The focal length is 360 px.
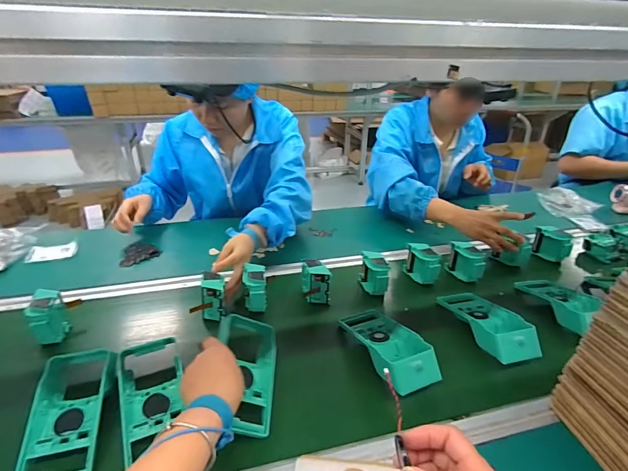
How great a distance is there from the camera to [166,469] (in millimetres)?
297

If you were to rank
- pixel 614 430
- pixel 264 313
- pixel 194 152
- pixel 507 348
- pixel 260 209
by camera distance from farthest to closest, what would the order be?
1. pixel 194 152
2. pixel 260 209
3. pixel 264 313
4. pixel 507 348
5. pixel 614 430

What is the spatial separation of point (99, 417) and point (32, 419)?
0.080m

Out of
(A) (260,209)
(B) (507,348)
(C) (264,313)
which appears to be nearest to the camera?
(B) (507,348)

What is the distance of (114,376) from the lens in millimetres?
512

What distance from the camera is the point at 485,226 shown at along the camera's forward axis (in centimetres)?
82.9

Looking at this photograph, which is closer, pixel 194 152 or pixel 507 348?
pixel 507 348

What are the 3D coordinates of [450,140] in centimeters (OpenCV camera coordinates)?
(44.8, -31.3, 119.1)

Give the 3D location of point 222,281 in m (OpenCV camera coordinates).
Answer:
(-0.166, 0.084, 0.657)

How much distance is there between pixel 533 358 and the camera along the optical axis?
0.575 m

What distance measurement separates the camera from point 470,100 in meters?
0.998

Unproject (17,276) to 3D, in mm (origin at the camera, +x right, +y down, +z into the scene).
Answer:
(-660, 92, 808)

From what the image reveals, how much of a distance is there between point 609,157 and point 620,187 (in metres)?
0.385

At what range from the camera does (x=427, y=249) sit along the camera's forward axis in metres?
0.767

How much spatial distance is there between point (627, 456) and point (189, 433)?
48.0 centimetres

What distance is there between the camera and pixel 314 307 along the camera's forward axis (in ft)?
2.353

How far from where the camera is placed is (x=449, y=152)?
3.889ft

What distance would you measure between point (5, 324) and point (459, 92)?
1.168 m

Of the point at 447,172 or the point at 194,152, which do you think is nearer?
the point at 194,152

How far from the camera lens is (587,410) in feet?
1.486

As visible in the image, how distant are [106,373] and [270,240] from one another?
400 mm

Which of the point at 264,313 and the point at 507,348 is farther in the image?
the point at 264,313

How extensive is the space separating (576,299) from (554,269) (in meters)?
0.204
